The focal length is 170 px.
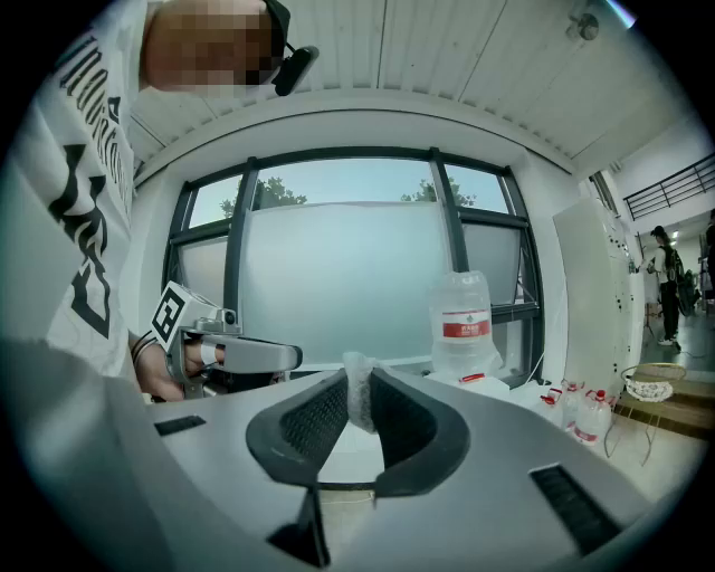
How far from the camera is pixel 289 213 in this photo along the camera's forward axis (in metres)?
1.233

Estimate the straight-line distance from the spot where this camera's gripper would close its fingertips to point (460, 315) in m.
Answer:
0.629

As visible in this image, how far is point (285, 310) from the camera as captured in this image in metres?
1.163

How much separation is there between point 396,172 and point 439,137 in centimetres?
54.3

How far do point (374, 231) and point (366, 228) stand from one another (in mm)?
64

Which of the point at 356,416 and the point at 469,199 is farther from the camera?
the point at 469,199

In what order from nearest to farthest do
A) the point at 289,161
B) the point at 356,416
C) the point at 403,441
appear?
the point at 403,441 → the point at 356,416 → the point at 289,161

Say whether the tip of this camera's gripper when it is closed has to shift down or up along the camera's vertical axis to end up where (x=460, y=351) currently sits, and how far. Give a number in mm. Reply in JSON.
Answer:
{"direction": "down", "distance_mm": 202}

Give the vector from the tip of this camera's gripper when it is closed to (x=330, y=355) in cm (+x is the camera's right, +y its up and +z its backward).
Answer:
(-21.2, -44.0, -103.9)

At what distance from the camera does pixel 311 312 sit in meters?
1.165

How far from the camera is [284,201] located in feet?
4.135

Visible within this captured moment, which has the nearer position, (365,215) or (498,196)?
(365,215)

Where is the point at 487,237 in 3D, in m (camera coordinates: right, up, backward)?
(1.132, 0.443, -1.269)

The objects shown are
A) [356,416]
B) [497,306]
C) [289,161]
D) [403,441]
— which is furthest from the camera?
[289,161]

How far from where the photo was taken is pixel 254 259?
1192 millimetres

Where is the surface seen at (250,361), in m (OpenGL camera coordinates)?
(-0.111, -0.075, -0.145)

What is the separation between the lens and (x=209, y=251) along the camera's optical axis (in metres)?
1.188

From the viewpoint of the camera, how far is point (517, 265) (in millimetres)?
1304

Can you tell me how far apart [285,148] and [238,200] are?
0.629m

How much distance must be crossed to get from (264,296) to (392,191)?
1.317m

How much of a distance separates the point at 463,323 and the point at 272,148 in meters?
1.919

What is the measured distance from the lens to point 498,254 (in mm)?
1280

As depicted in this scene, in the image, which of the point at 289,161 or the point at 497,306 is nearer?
the point at 497,306

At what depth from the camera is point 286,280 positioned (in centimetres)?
118.0

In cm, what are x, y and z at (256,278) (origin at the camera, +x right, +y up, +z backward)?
(-80.5, 6.3, -117.9)

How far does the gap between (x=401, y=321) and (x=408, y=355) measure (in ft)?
0.871

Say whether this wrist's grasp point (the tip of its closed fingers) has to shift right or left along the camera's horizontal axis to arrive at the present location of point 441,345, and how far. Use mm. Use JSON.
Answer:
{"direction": "right", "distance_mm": 346}
